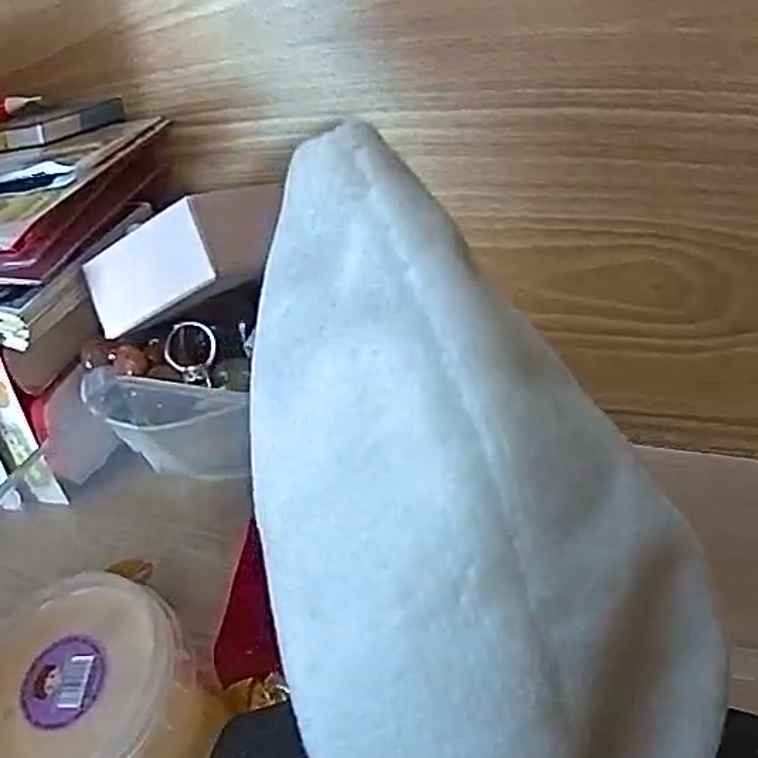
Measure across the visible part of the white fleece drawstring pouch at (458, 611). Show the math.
Physical span ≈ 4.4 cm
Endpoints: (280, 640), (706, 571)
Apparent span = √((706 - 280)² + (640 - 571)²) = 432 px
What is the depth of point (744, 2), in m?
0.260
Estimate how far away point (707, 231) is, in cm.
31.6
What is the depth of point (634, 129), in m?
0.302
